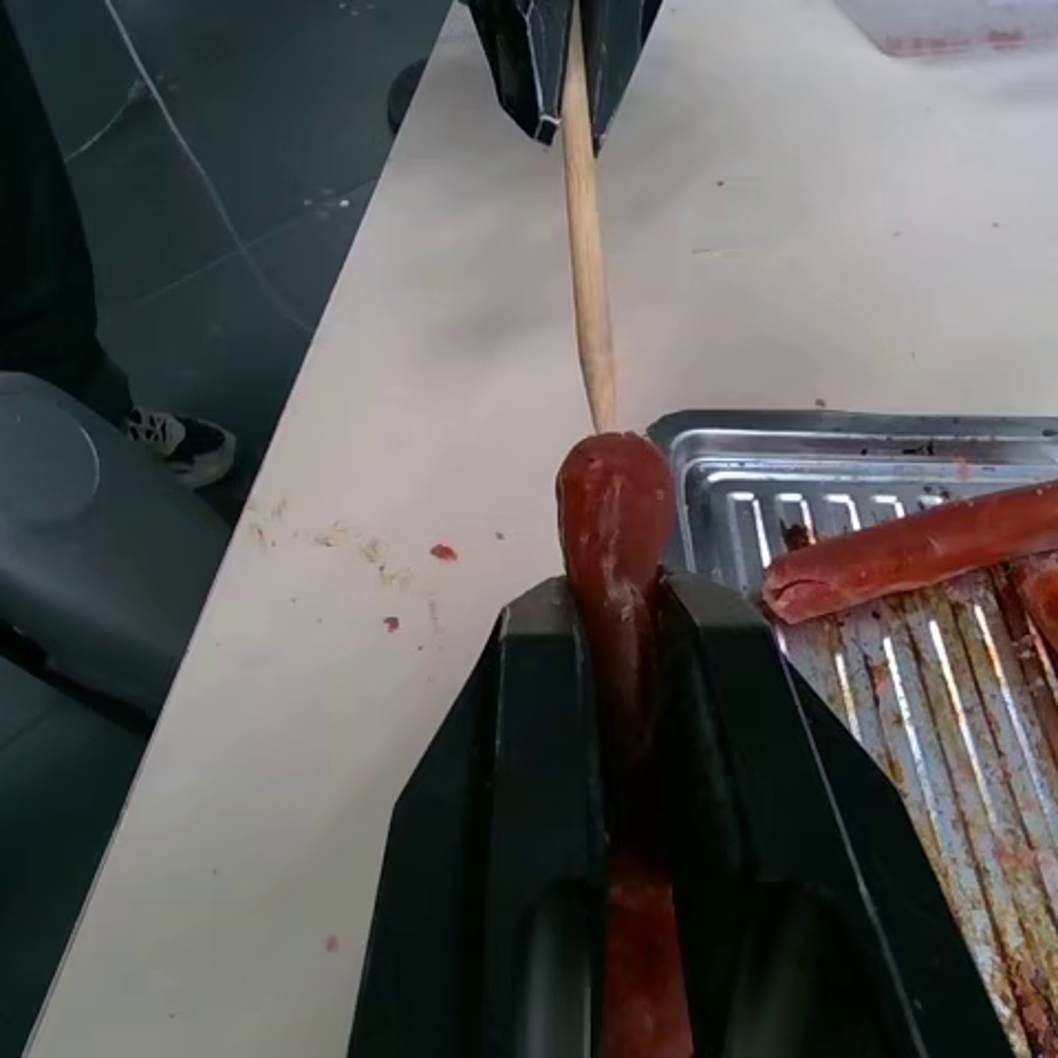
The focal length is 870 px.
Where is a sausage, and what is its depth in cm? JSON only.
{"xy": [946, 541], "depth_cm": 19.6}
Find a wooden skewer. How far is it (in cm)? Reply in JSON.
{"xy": [574, 115], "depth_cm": 14.4}
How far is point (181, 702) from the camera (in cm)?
17.8
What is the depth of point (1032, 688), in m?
0.193
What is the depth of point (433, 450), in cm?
22.1
